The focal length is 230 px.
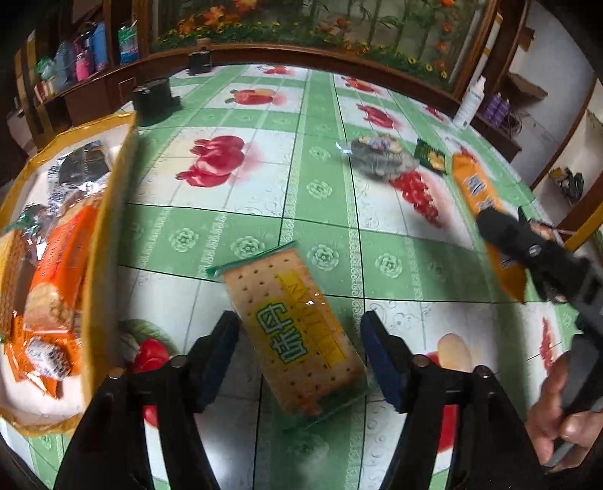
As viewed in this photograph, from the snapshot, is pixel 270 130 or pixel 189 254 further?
pixel 270 130

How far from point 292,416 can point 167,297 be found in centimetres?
10.5

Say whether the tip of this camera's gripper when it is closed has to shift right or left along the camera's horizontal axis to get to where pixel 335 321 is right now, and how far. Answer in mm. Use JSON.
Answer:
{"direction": "right", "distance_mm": 20}

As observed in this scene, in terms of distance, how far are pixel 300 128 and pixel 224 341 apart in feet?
0.845

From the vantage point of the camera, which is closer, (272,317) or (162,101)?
(272,317)

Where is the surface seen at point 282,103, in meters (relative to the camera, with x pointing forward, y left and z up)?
(0.299, 0.026, 0.227)

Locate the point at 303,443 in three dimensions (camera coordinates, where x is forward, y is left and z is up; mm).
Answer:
(97, -2, -106)

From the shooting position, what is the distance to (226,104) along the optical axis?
28.2 centimetres

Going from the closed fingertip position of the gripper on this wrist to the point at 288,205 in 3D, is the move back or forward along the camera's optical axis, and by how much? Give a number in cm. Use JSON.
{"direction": "forward", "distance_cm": 5.5}

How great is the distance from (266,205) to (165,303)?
107 millimetres

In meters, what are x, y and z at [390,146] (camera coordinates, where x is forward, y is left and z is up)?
(0.184, -0.083, 0.098)

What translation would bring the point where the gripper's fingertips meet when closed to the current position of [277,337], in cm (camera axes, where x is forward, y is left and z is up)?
(-1.1, 1.2, -1.0)

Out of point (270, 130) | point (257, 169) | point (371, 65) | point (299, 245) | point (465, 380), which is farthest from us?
point (371, 65)

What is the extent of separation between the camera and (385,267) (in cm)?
16.8

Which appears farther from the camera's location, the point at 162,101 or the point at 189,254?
the point at 162,101

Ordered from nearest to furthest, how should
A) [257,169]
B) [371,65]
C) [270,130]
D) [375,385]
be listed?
[375,385]
[257,169]
[270,130]
[371,65]

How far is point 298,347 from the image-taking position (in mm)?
118

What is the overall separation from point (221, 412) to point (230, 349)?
40 millimetres

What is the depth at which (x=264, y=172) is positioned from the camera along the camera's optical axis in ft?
0.668

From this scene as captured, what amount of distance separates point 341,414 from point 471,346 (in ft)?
0.402

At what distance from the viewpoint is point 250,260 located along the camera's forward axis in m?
0.138

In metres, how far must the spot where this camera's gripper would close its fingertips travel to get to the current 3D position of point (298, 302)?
0.008

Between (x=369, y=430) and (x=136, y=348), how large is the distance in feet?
0.491

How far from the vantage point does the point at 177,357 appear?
3.04 inches

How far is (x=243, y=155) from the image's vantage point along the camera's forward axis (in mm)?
215

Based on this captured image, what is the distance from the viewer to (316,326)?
0.123m

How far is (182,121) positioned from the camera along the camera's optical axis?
9.67 inches
